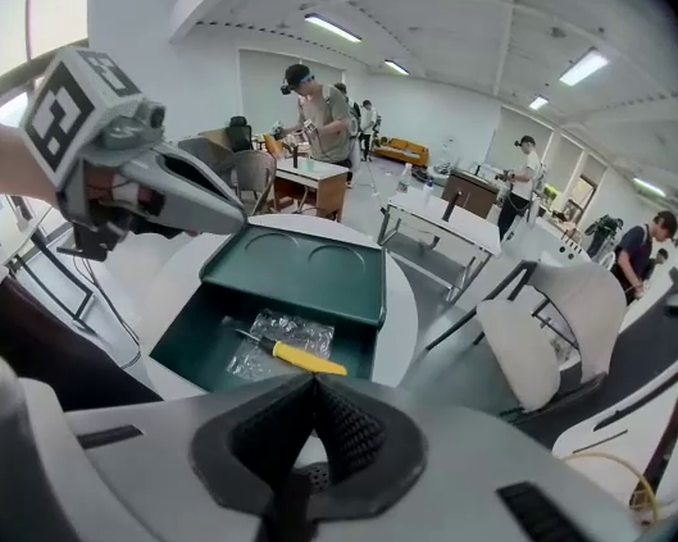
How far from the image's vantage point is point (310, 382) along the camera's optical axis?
95mm

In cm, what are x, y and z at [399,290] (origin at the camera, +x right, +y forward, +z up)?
(11.5, 36.2, -3.6)

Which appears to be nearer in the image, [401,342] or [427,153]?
[401,342]

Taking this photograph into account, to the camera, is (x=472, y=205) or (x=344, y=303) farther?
(x=472, y=205)

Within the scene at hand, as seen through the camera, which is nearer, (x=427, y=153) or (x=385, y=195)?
(x=385, y=195)

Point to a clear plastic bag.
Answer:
[306, 337]

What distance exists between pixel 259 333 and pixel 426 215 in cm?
113.0

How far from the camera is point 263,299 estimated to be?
22.8 centimetres

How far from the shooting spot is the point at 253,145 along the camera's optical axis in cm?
329.8

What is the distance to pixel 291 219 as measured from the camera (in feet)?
1.616

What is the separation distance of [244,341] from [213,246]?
255 mm

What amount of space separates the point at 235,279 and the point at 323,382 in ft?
0.641

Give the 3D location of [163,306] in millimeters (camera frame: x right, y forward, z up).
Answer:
(-295, 246, -59)

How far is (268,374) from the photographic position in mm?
207

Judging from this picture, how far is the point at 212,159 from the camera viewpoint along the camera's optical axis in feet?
3.407

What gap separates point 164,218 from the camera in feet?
0.340

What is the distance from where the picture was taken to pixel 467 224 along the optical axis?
3.583ft

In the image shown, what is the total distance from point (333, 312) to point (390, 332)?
0.395ft
